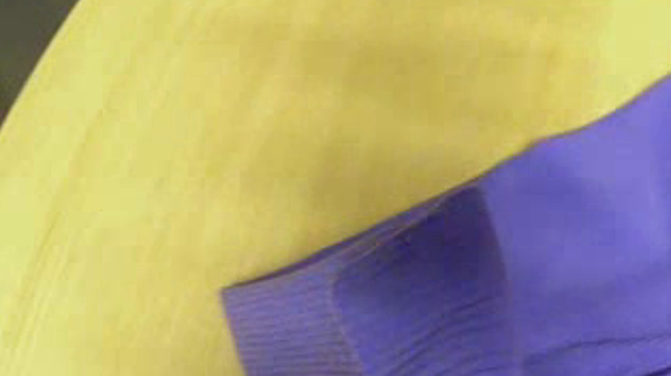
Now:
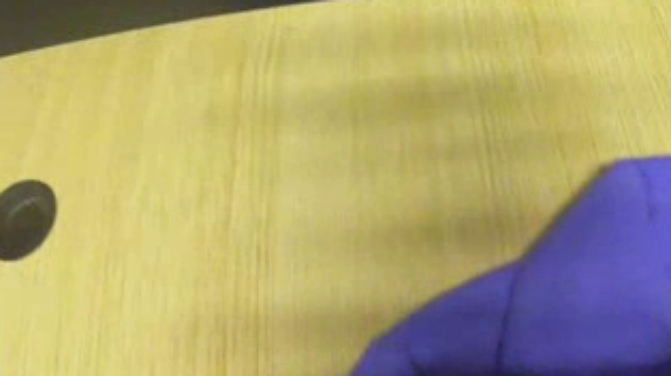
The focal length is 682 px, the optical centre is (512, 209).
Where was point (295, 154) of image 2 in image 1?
out of view
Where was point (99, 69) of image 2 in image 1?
out of view
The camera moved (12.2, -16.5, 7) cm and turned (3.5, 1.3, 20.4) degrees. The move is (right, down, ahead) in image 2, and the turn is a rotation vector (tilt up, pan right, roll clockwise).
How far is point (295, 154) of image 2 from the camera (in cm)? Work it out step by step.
In image 1: out of view, so can't triangulate
Depth by eye ≈ 38.1 cm
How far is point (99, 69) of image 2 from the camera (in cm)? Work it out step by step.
In image 1: out of view, so can't triangulate
Depth by eye ≈ 41.1 cm
